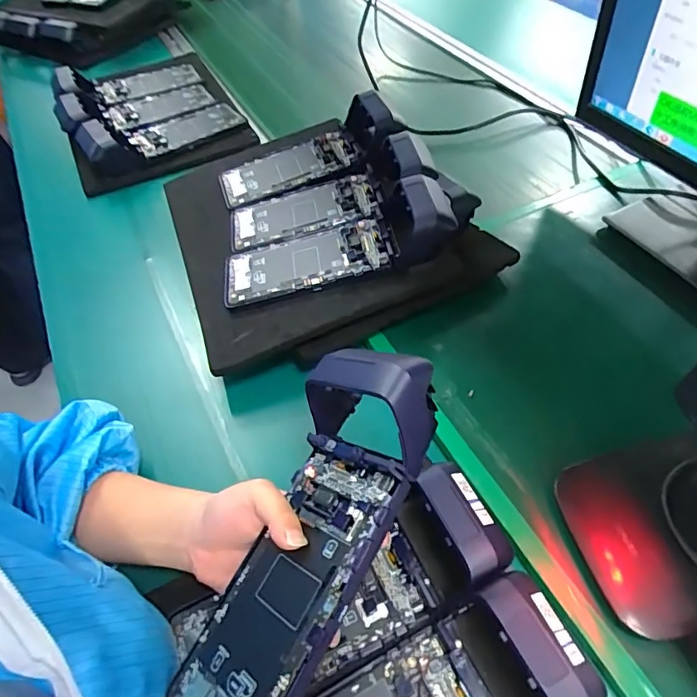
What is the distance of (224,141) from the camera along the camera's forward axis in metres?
0.69

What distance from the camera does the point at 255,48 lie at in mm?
891

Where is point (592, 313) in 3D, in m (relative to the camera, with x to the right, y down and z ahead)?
(0.251, -0.036, 0.508)

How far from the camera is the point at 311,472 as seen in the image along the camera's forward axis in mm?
304

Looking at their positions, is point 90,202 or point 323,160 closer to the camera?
point 323,160

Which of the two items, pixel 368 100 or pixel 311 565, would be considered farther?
pixel 368 100

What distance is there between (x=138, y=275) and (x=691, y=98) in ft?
1.99

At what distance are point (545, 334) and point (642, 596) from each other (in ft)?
0.79

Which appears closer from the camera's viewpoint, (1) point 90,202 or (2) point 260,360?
(2) point 260,360

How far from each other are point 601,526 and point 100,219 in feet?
2.10

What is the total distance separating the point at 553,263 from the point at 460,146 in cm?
28.6

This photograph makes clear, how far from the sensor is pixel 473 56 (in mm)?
971

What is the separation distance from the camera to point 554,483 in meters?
0.38

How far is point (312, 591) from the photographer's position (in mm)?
256

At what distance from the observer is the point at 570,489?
1.200 ft

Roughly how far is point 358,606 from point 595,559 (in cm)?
16.5

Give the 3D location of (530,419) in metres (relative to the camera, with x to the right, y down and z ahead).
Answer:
(0.155, 0.060, 0.419)

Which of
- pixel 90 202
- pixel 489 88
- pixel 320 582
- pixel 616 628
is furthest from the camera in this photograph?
pixel 489 88

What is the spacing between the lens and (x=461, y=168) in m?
0.74

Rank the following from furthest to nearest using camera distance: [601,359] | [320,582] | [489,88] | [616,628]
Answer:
[489,88] > [601,359] > [616,628] > [320,582]

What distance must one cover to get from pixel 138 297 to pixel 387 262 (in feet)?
0.94

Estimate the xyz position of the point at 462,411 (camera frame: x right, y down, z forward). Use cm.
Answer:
(9.7, 5.3, 42.1)

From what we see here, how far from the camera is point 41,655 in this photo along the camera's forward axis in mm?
192
